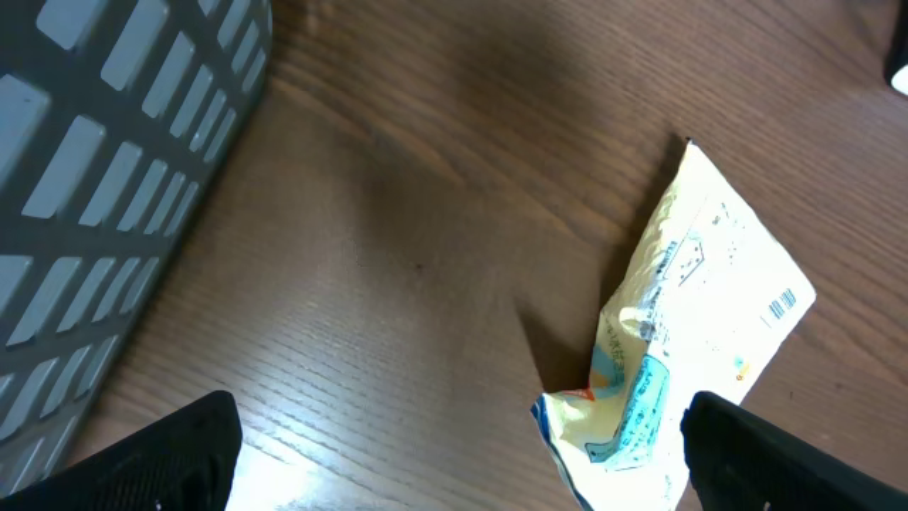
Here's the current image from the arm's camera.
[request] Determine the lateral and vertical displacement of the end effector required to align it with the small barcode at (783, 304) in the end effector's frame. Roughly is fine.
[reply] 19 centimeters to the right; 7 centimeters down
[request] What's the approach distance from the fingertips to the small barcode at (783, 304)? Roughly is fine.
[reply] 16 centimeters
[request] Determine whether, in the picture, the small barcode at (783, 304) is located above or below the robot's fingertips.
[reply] above
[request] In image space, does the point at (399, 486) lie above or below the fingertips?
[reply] below
